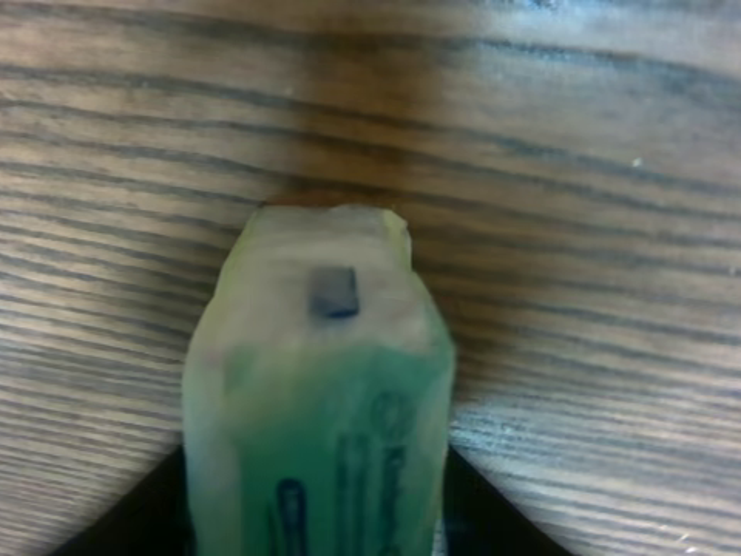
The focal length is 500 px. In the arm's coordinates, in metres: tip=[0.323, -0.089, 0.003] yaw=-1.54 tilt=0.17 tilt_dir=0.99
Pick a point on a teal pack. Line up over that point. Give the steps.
Teal pack: at (320, 368)
Spot straight below the gripper: (323, 420)
Error right in the picture ≈ 0.005 m
Error up in the picture ≈ 0.033 m
Picture right, in the arm's axes = (cos(yaw), sin(yaw)) = (cos(-1.54), sin(-1.54)) = (0.031, -1.000)
Picture up, in the arm's axes = (-sin(yaw), cos(yaw)) = (1.000, 0.031)
Move = error right · picture right + error up · picture up = 0.005 · (0.031, -1.000) + 0.033 · (1.000, 0.031) = (0.033, -0.004) m
Target = tip + move = (0.323, -0.089) + (0.033, -0.004) = (0.356, -0.093) m
Distance to move = √(0.033² + (-0.004)²) = 0.033 m
Lined up already (within 0.02 m)? 0.033 ≥ 0.02, so no
